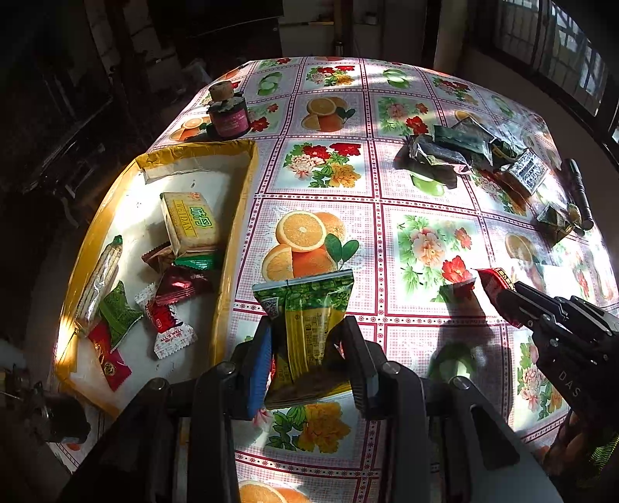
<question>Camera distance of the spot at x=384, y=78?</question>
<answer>Somewhere near 32.9 cm.</answer>
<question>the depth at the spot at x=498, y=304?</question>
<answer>About 14.2 cm from the camera.</answer>
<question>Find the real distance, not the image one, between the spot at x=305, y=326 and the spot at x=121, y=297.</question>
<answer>The distance is about 19.6 cm.</answer>
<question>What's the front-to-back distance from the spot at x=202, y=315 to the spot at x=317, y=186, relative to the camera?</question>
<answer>Just about 6.7 cm.</answer>
